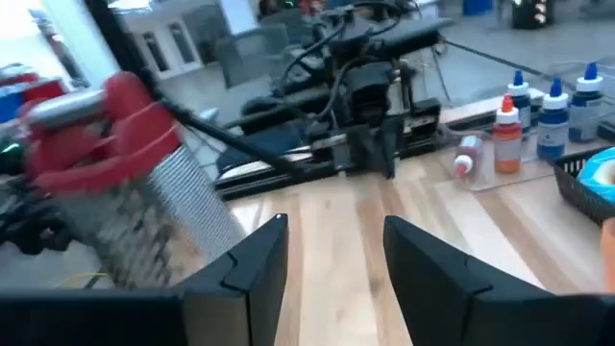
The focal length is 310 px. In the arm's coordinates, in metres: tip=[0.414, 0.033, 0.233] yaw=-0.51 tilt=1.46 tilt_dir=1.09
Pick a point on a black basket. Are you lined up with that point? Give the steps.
Black basket: pixel (581, 197)
Where the gripper would land if it went straight down: below the image
Error right in the image ≈ 0.264 m
Error up in the image ≈ 0.225 m
Image right, in the arm's axes = (cos(yaw), sin(yaw)) = (cos(-0.51), sin(-0.51)) = (0.873, -0.488)
Image up, in the arm's axes = (-sin(yaw), cos(yaw)) = (0.488, 0.873)
Move = error right × image right + error up × image up = 0.264 × (0.873, -0.488) + 0.225 × (0.488, 0.873) = (0.340, 0.068) m
Target = tip + move = (0.414, 0.033) + (0.340, 0.068) = (0.754, 0.101) m
Length of the move = √(0.340² + 0.068²) = 0.347 m
Lined up (within 0.02 m)? 0.347 ≥ 0.02, so no
